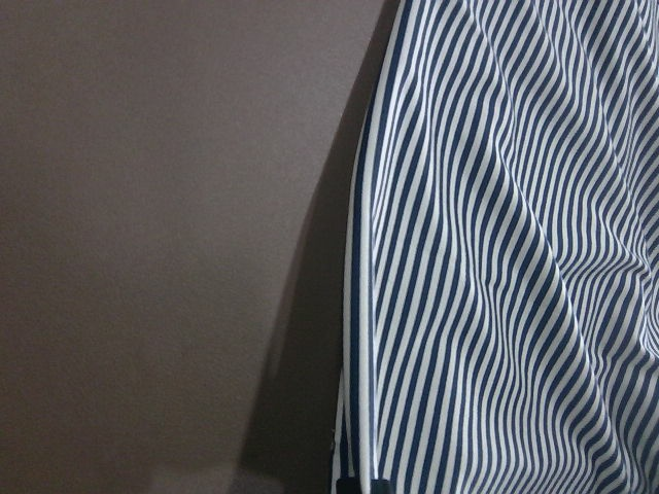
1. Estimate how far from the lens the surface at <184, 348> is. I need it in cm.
15.2 cm
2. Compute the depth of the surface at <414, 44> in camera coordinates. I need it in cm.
20.2 cm
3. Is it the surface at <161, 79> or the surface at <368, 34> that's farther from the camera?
the surface at <368, 34>
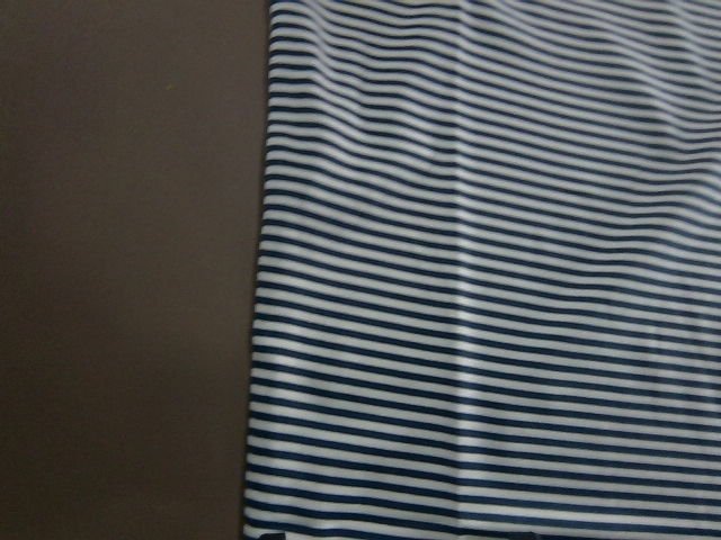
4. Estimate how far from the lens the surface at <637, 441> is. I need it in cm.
23.0 cm
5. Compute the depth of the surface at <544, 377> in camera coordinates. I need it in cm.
22.8 cm
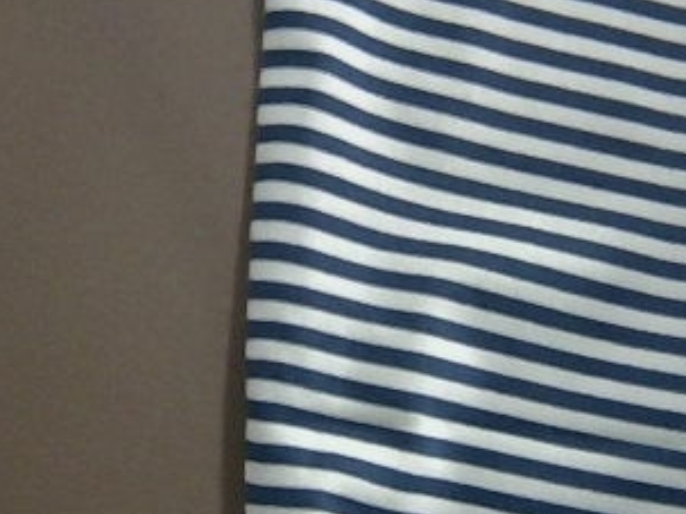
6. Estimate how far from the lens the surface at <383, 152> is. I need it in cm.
18.0 cm
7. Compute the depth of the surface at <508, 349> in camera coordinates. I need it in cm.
17.9 cm
